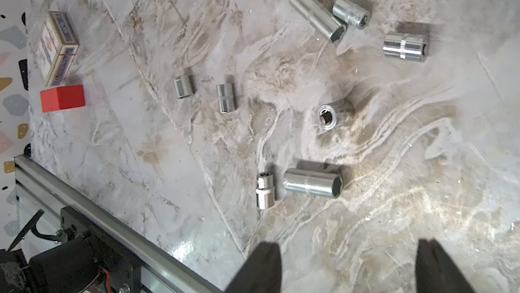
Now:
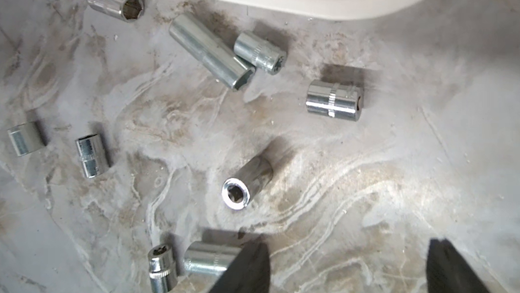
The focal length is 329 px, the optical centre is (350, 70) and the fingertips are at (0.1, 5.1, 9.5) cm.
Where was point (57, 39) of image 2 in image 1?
[212, 15]
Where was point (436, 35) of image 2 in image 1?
out of view
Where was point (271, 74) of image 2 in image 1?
[358, 30]
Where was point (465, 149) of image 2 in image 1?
[515, 88]
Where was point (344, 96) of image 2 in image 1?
[412, 41]
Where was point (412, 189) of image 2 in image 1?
[468, 125]
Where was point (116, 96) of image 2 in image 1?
[245, 54]
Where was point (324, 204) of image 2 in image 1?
[393, 139]
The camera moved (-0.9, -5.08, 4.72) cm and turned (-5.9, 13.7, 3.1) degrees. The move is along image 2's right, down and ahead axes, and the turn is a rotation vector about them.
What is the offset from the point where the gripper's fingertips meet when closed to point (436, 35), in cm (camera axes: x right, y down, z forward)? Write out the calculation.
Match in image 1: out of view, so can't triangulate
Estimated depth ≈ 15.6 cm
Right of the camera ≈ 4.1 cm
Down from the camera ≈ -1.5 cm
From the fingertips = (right, down, depth) - fingertips = (4.1, -1.5, 15.6) - (0.1, 5.1, 9.5) = (4.0, -6.6, 6.1) cm
Between the fingers? no
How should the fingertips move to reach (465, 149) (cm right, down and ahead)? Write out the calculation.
Match in image 1: (515, 88)
Lens distortion: small
Without the rotation = (515, 88) rotated by (5.9, -13.7, -3.1) degrees = (425, 48)
Disparity in y = 48 - 149 = -101 px
Pixels from centre = 48 - 70 = -22 px
Depth = (focal length × move down - pixels from centre × move ahead) / disparity = (329 × (-5.08) - (-22) × 4.72) / (-101) = (-1671.32 - (-103.84)) / (-101) = -1567.48 / (-101) = 15.5 cm
Right of the camera ≈ 5.5 cm
Down from the camera ≈ 3.5 cm
From the fingertips = (right, down, depth) - fingertips = (5.5, 3.5, 15.5) - (0.1, 5.1, 9.5) = (5.4, -1.6, 6.0) cm
Between the fingers? no
